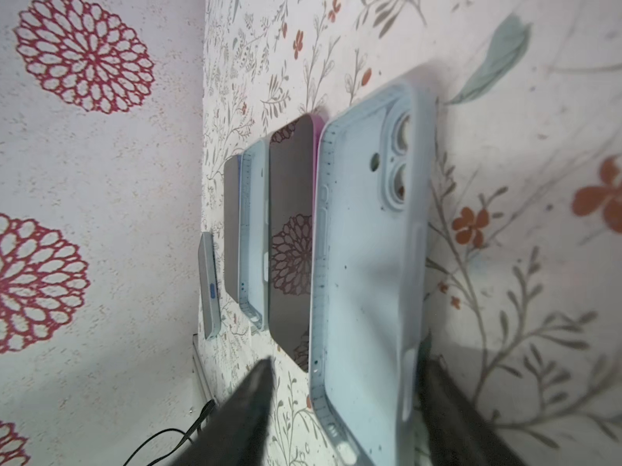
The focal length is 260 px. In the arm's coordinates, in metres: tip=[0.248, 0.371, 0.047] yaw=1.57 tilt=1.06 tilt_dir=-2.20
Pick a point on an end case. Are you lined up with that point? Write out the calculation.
End case: pixel (369, 262)
Where the gripper would land, going straight down: (390, 359)
Gap right in the picture ≈ -0.013 m
Gap up in the picture ≈ 0.037 m
Picture right, in the arm's axes = (cos(yaw), sin(yaw)) = (cos(1.57), sin(1.57)) = (0.001, 1.000)
Picture up, in the arm's axes = (-sin(yaw), cos(yaw)) = (-1.000, 0.001)
Move = gap right * picture right + gap up * picture up = -0.013 * (0.001, 1.000) + 0.037 * (-1.000, 0.001) = (-0.037, -0.013) m
Target = tip + move = (0.248, 0.371) + (-0.037, -0.013) = (0.211, 0.358) m
Distance to move = sqrt((-0.037)^2 + (-0.013)^2) = 0.039 m
Lined up (within 0.02 m)? 0.039 >= 0.02, so no
